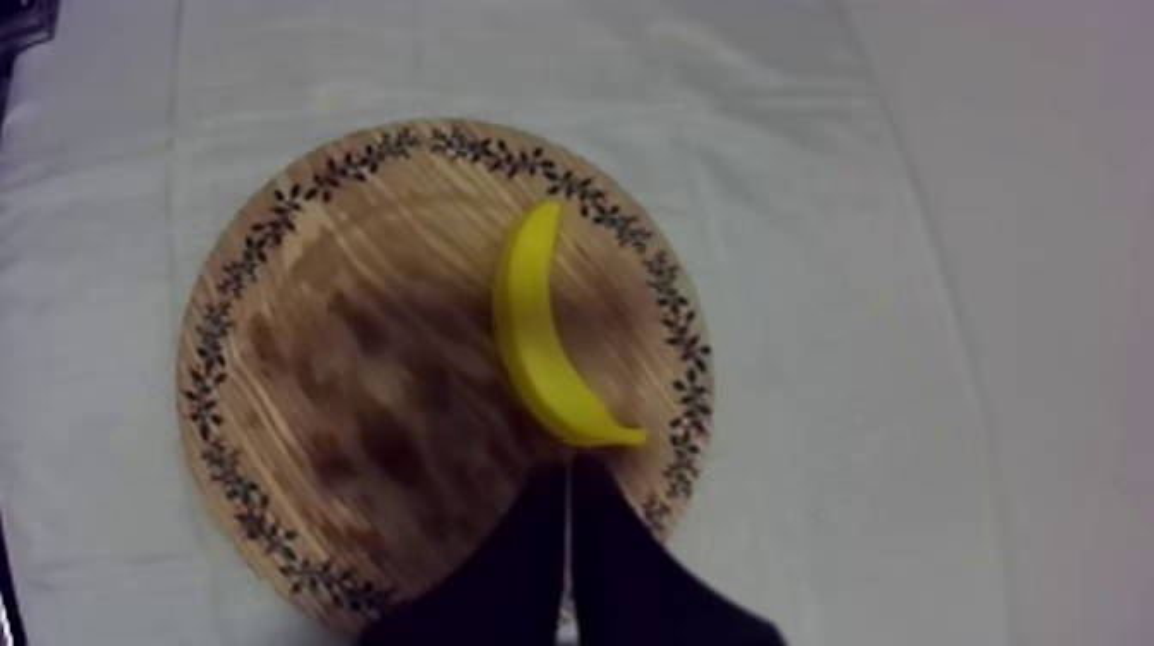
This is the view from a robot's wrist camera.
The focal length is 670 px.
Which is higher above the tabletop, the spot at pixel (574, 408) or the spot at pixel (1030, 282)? spot at pixel (1030, 282)
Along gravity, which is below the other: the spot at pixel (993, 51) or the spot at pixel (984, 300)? spot at pixel (984, 300)
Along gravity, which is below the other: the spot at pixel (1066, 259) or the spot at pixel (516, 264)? spot at pixel (516, 264)
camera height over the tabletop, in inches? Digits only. 14.3
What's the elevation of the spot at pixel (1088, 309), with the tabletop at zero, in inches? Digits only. 4.1
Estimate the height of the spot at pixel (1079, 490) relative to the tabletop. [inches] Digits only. 2.6
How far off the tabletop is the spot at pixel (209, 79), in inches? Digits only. 0.0
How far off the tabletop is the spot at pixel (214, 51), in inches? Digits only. 0.0
